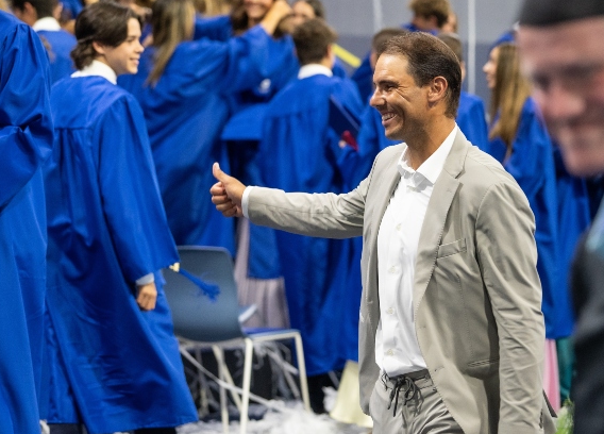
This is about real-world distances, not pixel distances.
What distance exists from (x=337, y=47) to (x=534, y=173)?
17.3 feet

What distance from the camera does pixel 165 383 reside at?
660 centimetres

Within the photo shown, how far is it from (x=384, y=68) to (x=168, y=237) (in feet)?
7.52

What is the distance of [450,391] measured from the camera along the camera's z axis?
4085mm

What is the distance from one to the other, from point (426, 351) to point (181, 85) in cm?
618

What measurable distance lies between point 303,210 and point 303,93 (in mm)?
5071

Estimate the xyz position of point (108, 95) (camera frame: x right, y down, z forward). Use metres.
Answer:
(-0.70, -0.44, 6.59)

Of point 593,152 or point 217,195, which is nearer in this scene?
point 593,152

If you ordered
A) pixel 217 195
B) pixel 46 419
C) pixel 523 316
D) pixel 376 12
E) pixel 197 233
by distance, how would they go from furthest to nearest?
pixel 376 12 > pixel 197 233 > pixel 46 419 > pixel 217 195 > pixel 523 316

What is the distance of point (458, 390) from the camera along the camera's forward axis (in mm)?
4098

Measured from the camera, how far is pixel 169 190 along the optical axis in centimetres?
1072

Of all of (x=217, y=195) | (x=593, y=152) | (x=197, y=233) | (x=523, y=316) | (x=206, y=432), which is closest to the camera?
(x=593, y=152)

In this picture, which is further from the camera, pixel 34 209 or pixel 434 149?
pixel 34 209

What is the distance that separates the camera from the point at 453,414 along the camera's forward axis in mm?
4063

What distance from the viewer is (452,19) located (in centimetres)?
1088

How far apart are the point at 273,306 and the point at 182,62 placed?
1562 mm

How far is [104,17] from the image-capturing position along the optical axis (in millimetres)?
6736

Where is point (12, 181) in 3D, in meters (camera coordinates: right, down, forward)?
(-0.81, -0.10, 5.09)

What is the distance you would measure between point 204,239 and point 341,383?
209 centimetres

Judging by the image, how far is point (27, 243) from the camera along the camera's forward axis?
17.8 feet

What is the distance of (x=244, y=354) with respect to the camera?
379 inches

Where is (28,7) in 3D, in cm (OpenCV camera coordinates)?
(-136, -104, 905)

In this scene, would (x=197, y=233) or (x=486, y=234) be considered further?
(x=197, y=233)
